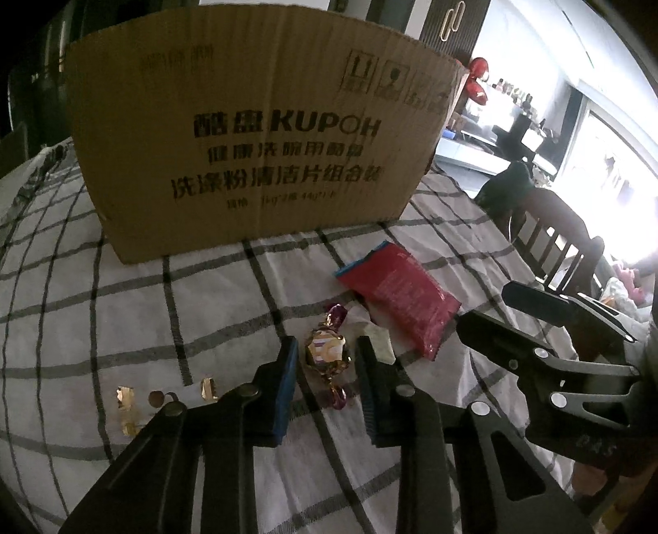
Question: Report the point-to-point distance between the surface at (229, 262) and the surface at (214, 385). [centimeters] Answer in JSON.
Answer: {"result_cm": 8.0}

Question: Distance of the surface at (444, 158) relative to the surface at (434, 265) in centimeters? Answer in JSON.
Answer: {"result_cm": 247.5}

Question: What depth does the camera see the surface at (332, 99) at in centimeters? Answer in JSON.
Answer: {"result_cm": 10.3}

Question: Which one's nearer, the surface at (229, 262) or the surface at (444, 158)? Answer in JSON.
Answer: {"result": "surface at (229, 262)"}

